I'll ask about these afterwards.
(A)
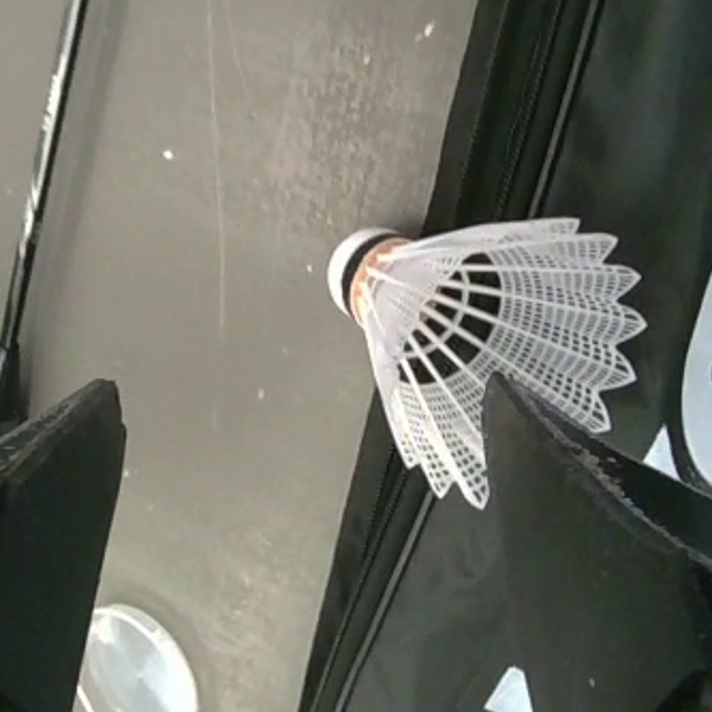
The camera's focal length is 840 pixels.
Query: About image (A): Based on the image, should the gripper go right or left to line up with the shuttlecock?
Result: right
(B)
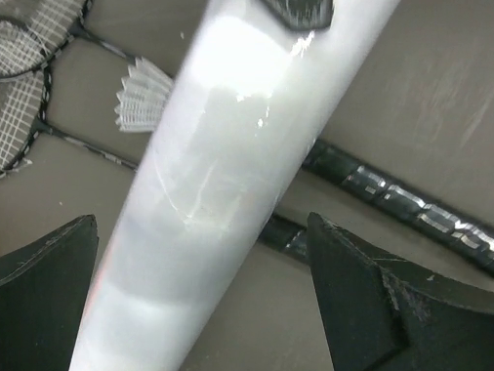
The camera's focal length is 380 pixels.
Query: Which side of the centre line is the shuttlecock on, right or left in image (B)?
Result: left
